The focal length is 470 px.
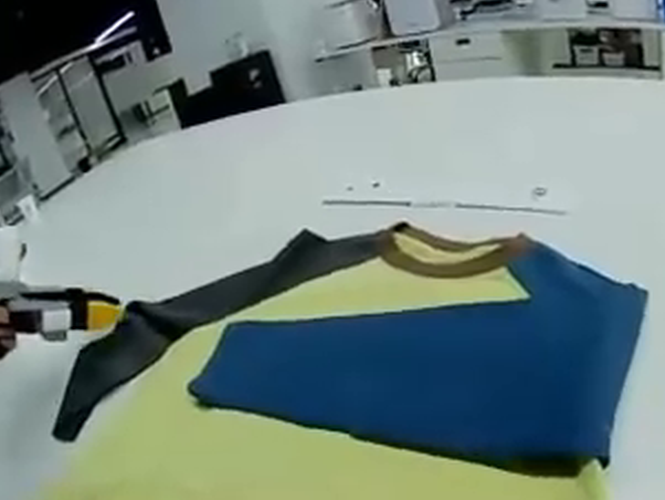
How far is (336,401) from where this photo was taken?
282mm

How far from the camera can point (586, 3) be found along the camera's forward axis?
1787 mm

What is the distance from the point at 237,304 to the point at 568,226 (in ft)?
1.015

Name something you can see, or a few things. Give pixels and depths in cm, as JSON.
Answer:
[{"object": "thin flat white strip", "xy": [442, 204], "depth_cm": 48.4}, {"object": "dark grey sleeve", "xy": [180, 321], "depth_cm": 41.8}]

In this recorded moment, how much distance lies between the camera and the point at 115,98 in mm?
5777

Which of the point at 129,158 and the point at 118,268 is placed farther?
the point at 129,158

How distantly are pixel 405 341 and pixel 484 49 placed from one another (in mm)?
2192

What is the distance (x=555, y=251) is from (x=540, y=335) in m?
0.100

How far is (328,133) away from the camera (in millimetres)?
884

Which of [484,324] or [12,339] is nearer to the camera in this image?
[484,324]

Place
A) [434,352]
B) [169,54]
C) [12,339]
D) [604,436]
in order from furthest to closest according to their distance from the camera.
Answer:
[169,54], [12,339], [434,352], [604,436]

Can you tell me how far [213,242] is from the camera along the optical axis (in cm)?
59.1

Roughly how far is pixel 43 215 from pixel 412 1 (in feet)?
6.552

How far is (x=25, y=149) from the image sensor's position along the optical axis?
5315mm

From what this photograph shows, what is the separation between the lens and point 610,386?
0.214m

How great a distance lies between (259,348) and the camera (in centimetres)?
35.3

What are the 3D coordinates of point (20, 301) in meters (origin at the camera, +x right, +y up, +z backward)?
(-0.306, -0.038, -0.379)

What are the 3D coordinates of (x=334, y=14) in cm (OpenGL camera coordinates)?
(-2.5, 138.8, -249.0)
